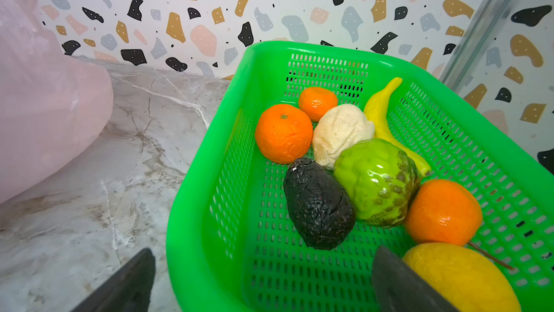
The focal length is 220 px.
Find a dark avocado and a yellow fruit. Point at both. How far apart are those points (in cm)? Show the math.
Dark avocado: pixel (321, 210), depth ≈ 17.7 cm
Yellow fruit: pixel (453, 268), depth ≈ 14.5 cm
Difference in the image plane ≈ 8.2 cm
Depth difference = 17.7 - 14.5 = 3.2 cm
Straight-line distance = sqrt(difference in the image plane^2 + depth difference^2) = sqrt(8.2^2 + 3.2^2) = 8.8 cm
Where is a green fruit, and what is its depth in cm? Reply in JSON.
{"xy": [378, 175], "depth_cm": 19.1}
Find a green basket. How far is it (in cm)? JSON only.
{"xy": [250, 280], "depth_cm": 17.9}
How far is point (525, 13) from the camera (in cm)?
33.5
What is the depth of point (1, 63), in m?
0.161
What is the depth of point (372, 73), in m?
0.370
